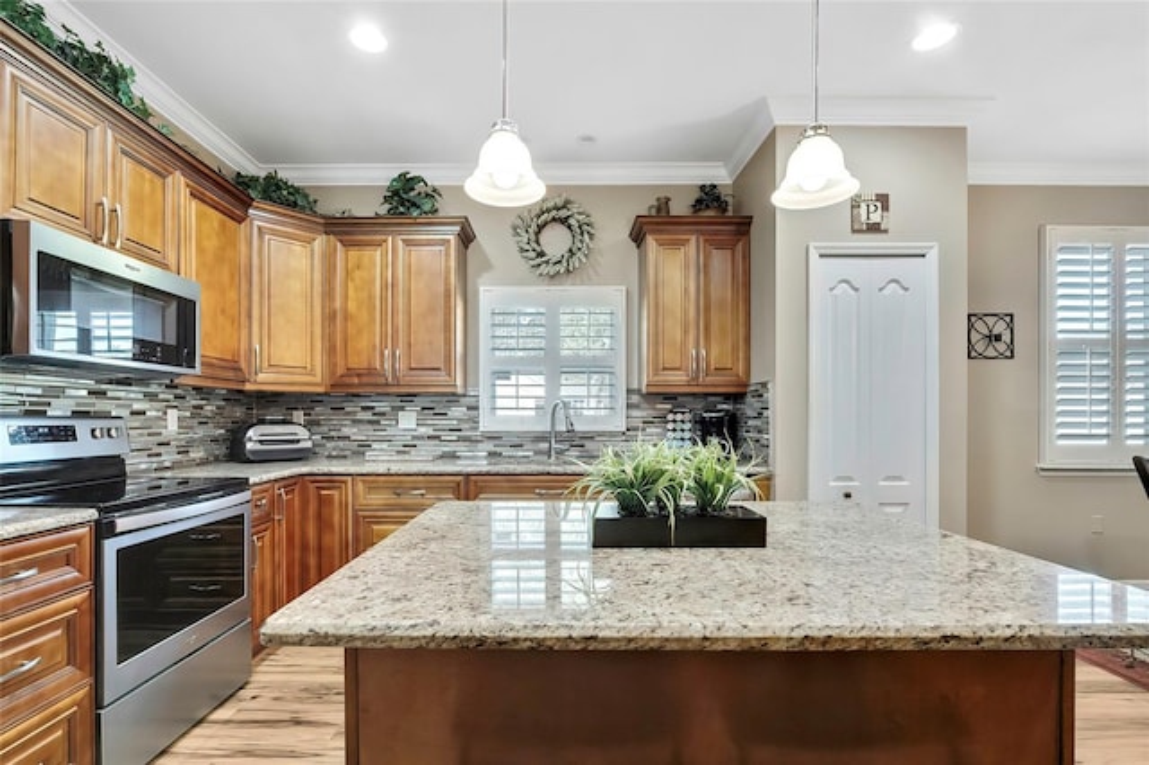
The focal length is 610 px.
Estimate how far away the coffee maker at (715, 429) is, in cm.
374.2
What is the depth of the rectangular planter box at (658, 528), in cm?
139.5
